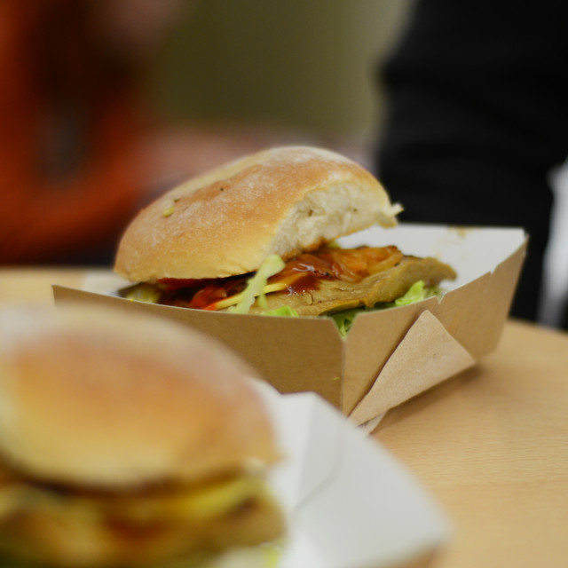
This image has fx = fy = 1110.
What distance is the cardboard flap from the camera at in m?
0.416
